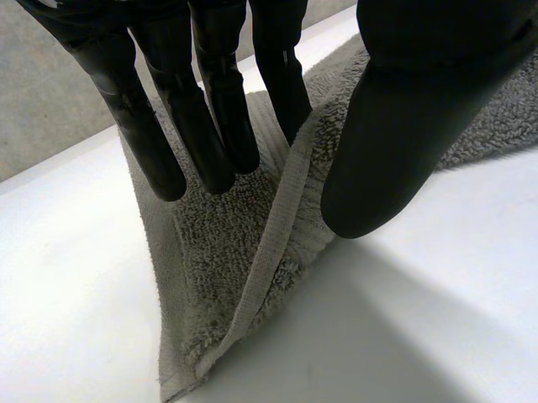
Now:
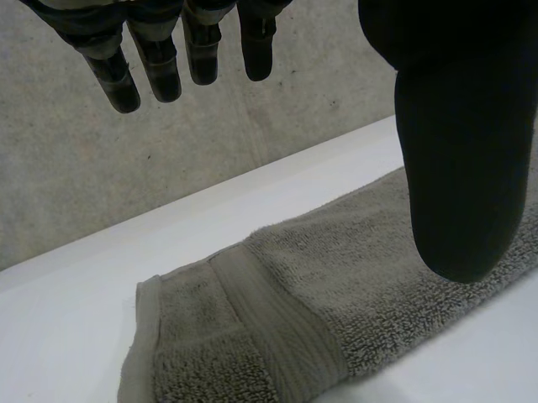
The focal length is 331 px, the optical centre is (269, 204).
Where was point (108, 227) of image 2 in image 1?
[85, 139]
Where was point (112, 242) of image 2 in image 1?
[91, 148]
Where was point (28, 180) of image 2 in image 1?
out of view
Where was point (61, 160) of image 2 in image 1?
[19, 70]
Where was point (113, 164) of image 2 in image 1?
[76, 71]
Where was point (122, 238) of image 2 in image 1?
[101, 144]
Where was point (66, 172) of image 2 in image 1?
[28, 83]
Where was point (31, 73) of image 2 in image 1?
out of view
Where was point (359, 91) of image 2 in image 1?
out of view
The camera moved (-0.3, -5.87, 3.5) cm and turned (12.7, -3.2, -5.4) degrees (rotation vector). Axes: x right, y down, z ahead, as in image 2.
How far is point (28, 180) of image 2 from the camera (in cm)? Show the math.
In image 1: out of view, so can't triangulate
Depth by eye ~ 58.5 cm
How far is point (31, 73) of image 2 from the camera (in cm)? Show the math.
In image 1: out of view, so can't triangulate
Depth by eye ~ 55.4 cm
